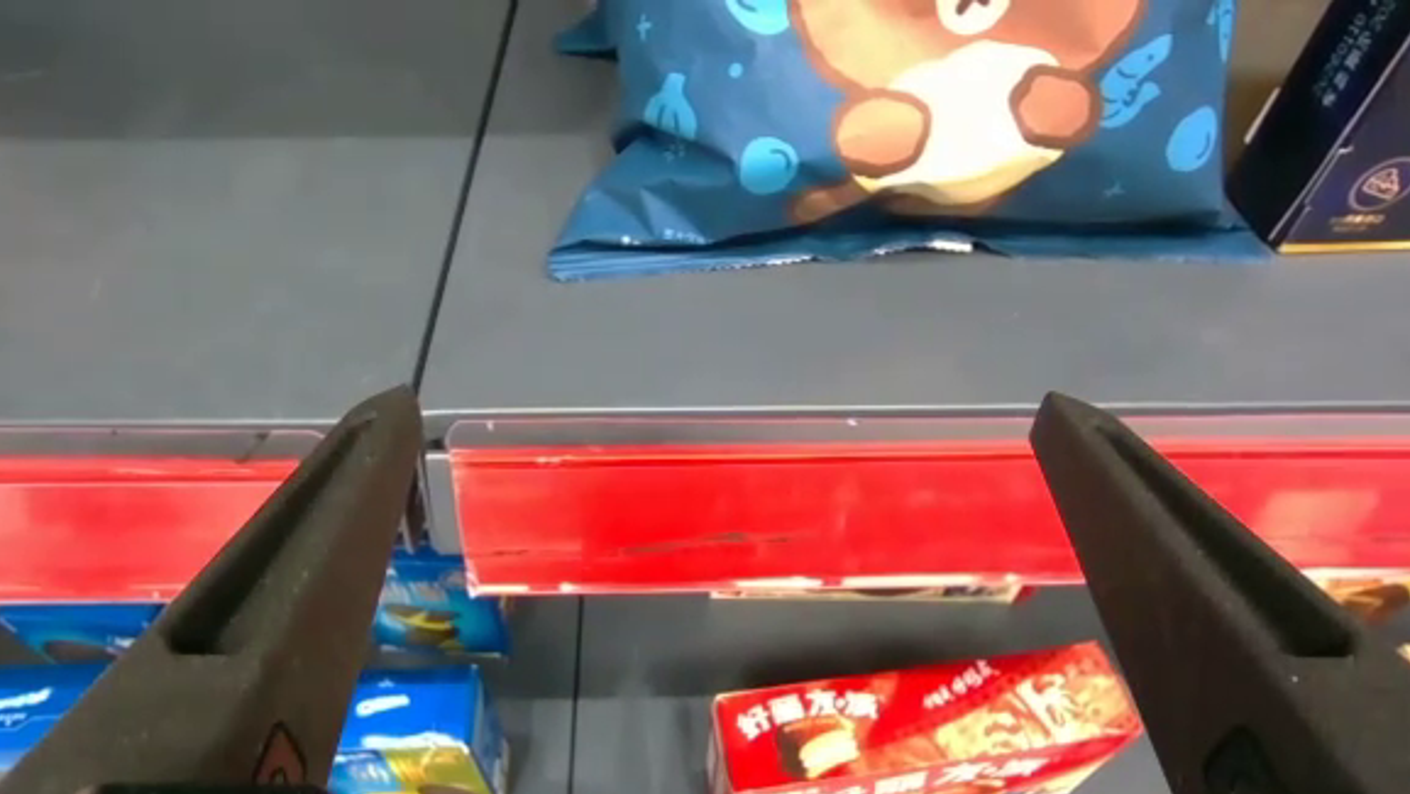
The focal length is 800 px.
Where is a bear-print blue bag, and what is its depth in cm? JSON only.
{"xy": [900, 123], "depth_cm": 19.4}
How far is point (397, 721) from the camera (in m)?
0.432
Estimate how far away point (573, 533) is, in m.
0.201
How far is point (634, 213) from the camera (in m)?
0.224
